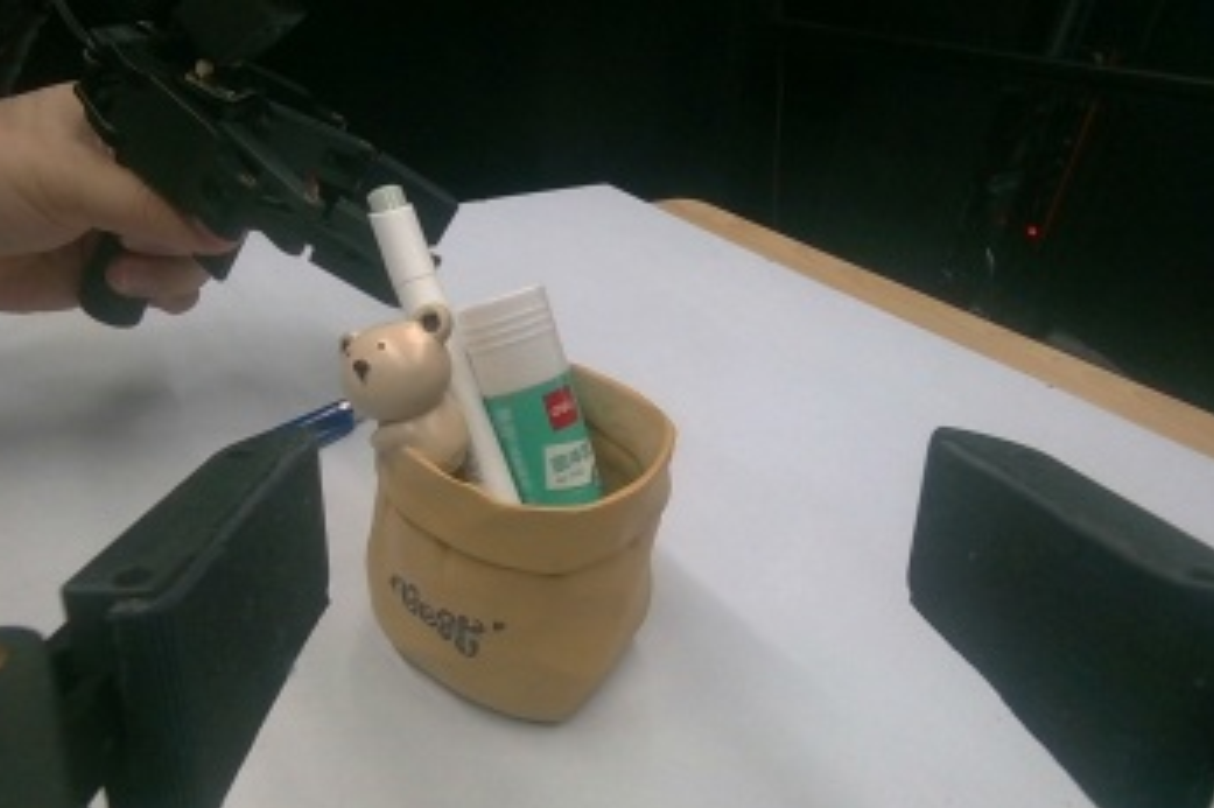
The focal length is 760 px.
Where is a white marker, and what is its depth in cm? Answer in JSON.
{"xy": [393, 218], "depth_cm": 20.7}
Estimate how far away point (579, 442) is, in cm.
21.0
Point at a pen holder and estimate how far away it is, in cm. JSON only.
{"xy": [505, 582], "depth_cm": 18.1}
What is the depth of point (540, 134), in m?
1.303
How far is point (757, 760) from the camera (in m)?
0.204
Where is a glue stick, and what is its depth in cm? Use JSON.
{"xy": [512, 341], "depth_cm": 20.0}
